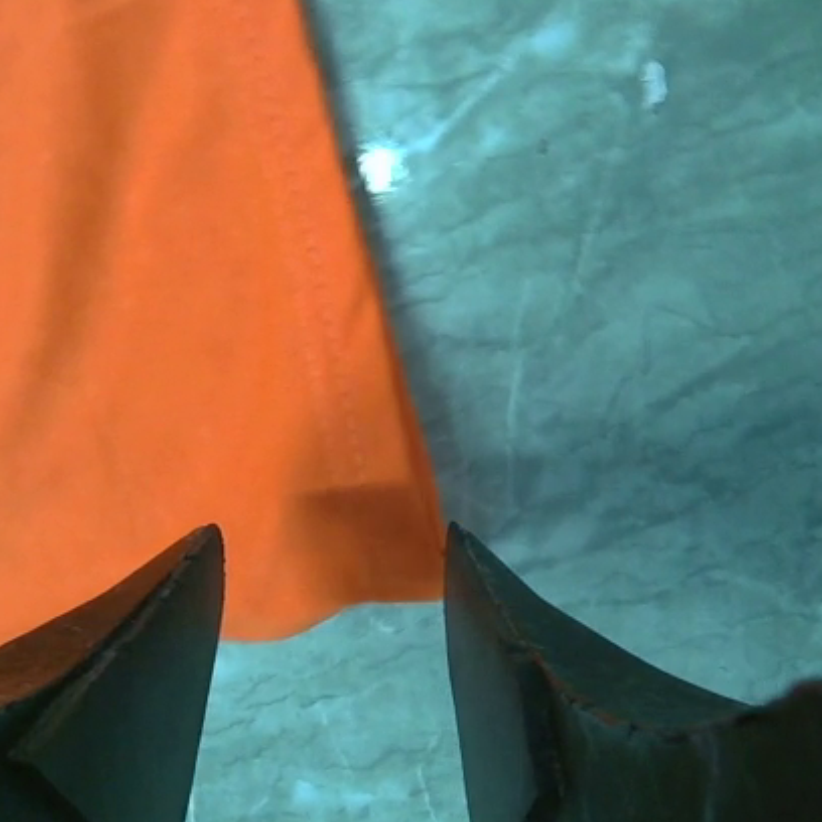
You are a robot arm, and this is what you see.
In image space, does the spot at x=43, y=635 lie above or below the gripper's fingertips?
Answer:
below
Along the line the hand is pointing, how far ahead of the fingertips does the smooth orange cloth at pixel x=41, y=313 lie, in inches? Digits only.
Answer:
2.5
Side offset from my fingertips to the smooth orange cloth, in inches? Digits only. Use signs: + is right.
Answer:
-2.8
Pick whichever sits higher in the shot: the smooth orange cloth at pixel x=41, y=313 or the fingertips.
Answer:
the smooth orange cloth at pixel x=41, y=313
